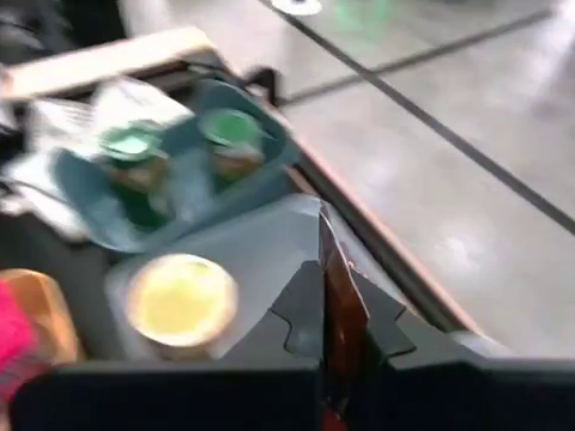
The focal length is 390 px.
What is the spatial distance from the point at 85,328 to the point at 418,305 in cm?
29.2

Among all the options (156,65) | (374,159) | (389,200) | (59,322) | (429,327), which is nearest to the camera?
(429,327)

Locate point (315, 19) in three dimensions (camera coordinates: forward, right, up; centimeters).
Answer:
(261.5, 18.9, 131.6)

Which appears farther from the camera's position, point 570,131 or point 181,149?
point 570,131

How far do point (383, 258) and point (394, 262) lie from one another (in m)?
0.01

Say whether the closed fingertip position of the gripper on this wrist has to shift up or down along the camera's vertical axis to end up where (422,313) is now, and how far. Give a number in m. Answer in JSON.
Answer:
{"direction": "down", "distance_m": 0.068}

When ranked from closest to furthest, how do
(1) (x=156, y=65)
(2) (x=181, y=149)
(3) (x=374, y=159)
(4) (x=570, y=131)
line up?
(2) (x=181, y=149), (1) (x=156, y=65), (3) (x=374, y=159), (4) (x=570, y=131)

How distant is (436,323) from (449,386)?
1.063 feet

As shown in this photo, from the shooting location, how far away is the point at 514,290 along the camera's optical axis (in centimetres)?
131.1

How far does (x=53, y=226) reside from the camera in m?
0.40

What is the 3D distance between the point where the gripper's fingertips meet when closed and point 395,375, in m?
0.06

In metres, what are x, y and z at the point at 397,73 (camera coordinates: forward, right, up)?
(2.187, 0.614, 0.795)

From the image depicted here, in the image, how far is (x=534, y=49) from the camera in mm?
2405

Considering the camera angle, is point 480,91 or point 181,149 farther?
point 480,91

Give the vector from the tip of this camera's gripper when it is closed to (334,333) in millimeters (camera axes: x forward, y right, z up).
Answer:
(-23, 1, -7)

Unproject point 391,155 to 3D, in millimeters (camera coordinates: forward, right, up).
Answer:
(1740, 460, 269)

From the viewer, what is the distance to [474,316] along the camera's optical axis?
1244 millimetres

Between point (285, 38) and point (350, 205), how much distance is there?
229.6cm

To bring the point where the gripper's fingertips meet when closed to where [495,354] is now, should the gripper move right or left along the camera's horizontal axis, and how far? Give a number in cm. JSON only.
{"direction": "right", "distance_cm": 12.1}

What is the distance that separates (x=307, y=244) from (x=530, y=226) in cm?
143.9

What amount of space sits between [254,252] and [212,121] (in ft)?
0.40

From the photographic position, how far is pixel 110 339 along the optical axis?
32.8 centimetres

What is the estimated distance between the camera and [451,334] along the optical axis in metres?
0.33

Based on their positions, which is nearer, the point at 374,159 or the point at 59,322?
the point at 59,322

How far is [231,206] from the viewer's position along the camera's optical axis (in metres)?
0.34

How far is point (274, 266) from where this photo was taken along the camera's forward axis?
37.7cm

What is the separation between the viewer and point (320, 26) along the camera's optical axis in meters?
2.55
